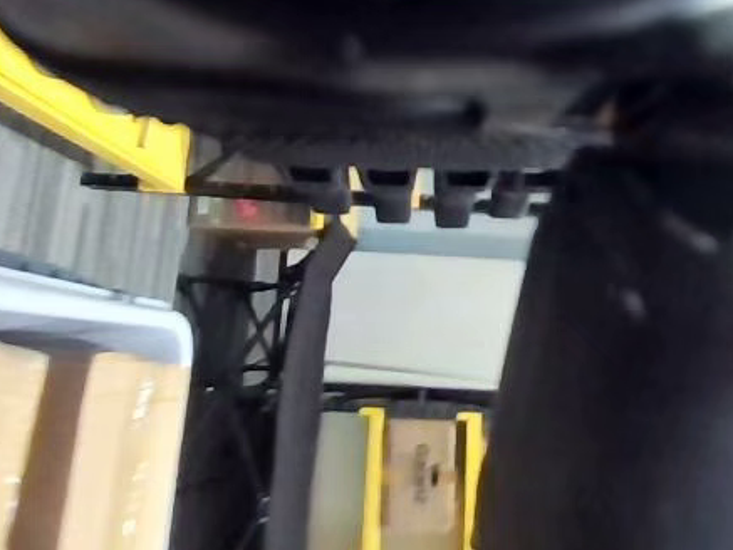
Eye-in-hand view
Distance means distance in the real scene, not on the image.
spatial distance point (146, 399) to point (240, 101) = 18 inches
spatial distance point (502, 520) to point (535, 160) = 2 inches
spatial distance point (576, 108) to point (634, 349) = 1 inch
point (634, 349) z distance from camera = 2 inches
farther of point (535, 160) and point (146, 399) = point (146, 399)
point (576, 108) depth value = 2 inches
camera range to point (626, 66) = 2 inches
